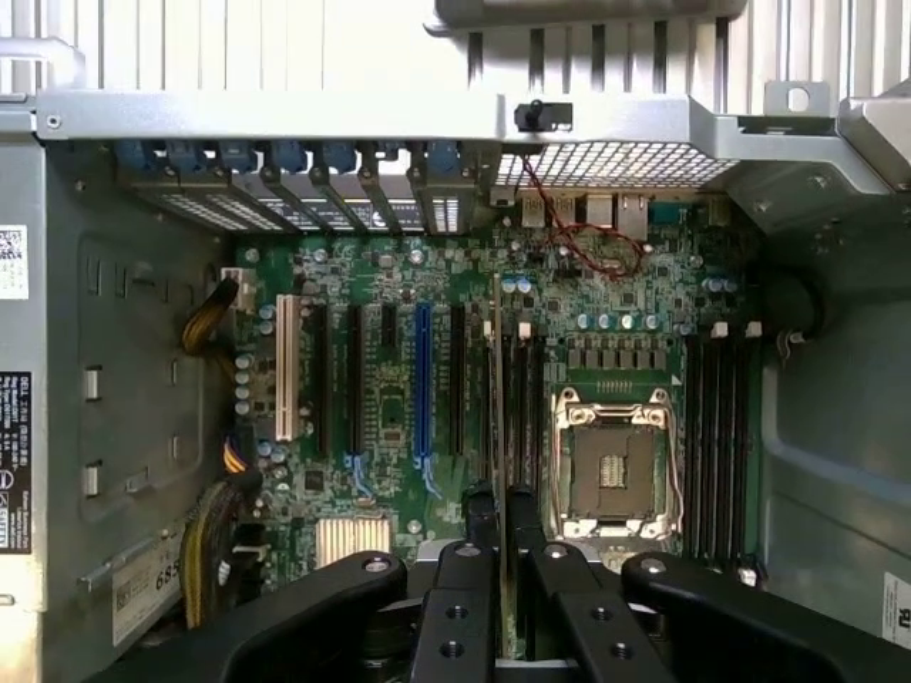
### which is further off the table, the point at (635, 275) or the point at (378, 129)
The point at (378, 129)

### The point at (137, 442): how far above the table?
85 millimeters

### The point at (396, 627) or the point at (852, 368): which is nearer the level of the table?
The point at (852, 368)

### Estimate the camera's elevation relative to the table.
338 millimeters

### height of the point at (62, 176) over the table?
144 millimeters

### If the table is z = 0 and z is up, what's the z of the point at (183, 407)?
43 millimeters

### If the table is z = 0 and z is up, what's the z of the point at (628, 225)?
37 millimeters

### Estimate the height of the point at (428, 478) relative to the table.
0 millimeters

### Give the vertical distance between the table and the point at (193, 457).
27 millimeters

